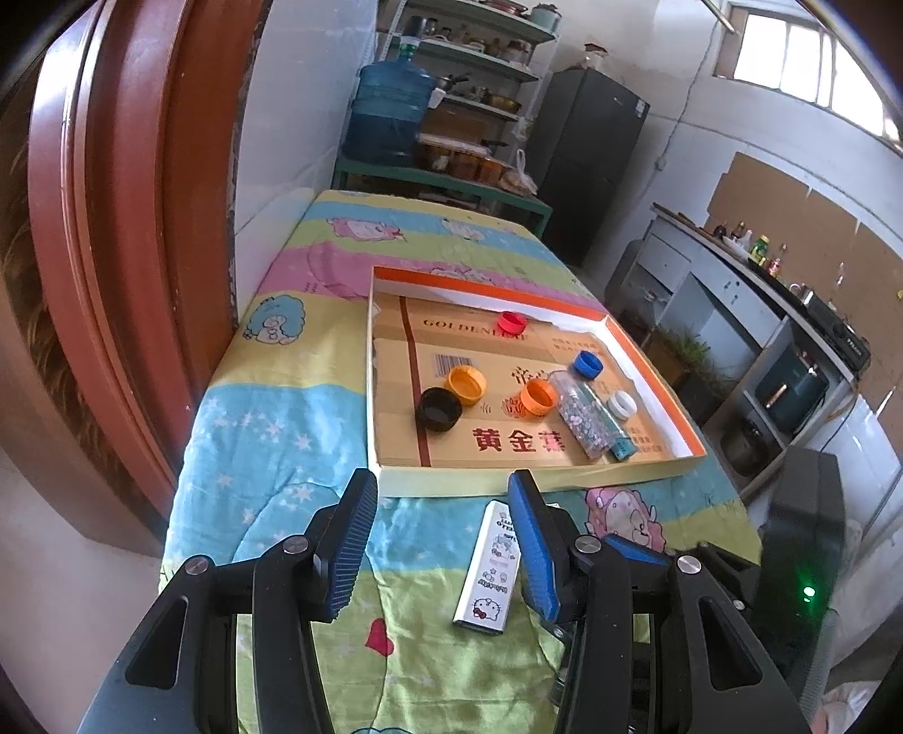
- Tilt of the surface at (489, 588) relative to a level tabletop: 2°
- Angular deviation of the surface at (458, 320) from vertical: 89°
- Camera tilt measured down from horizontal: 37°
